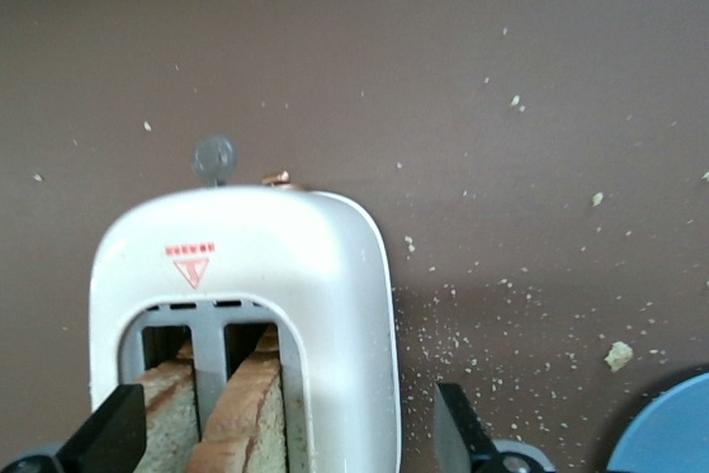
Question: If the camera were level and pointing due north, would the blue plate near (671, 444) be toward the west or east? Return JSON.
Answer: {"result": "east"}

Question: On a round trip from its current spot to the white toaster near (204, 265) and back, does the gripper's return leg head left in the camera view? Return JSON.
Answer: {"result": "no"}

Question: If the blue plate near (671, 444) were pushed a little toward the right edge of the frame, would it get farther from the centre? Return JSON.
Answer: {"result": "yes"}

